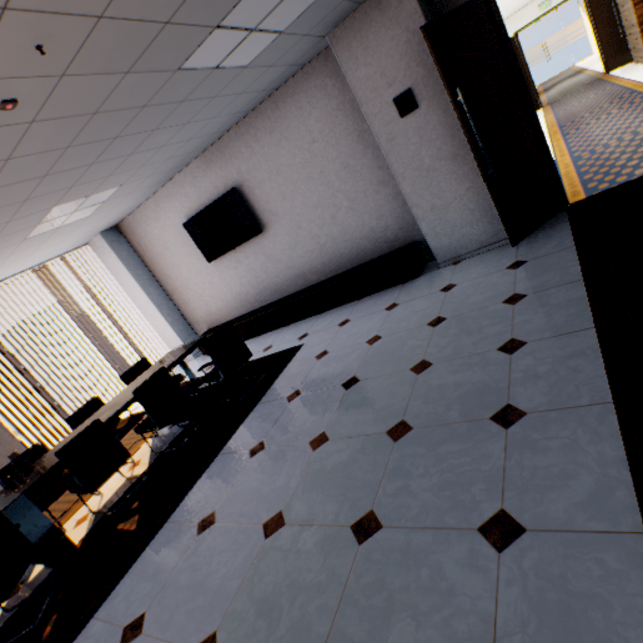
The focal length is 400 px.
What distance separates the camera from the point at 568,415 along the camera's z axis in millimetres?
2158

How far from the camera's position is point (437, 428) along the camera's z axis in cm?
263

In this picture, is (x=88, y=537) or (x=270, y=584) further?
(x=88, y=537)

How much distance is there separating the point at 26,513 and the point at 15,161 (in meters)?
3.08

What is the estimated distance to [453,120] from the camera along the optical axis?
430 centimetres

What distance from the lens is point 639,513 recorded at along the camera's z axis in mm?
1572

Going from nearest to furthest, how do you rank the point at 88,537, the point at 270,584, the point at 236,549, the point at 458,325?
1. the point at 270,584
2. the point at 236,549
3. the point at 458,325
4. the point at 88,537

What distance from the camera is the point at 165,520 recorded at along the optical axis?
3.49 meters

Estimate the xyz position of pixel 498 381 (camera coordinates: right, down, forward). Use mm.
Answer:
(1218, 409, 2704)

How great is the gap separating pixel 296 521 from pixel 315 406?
1.30m

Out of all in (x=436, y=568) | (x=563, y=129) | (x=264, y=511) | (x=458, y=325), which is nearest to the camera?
(x=436, y=568)

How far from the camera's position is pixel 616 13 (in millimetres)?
11091

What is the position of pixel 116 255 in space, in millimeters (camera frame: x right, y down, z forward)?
(-3915, -1275, 7772)

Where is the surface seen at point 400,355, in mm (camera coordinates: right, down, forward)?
(754, 318, 3782)

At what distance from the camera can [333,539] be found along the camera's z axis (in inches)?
91.0

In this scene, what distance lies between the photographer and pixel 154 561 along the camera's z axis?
3088 millimetres

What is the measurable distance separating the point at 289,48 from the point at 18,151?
269 cm

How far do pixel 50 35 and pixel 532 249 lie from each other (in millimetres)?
4285

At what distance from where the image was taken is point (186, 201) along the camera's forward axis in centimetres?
691

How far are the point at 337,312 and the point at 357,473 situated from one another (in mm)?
3467

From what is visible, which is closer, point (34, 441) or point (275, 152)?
point (275, 152)

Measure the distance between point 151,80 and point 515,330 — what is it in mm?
3423

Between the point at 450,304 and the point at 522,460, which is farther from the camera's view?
the point at 450,304
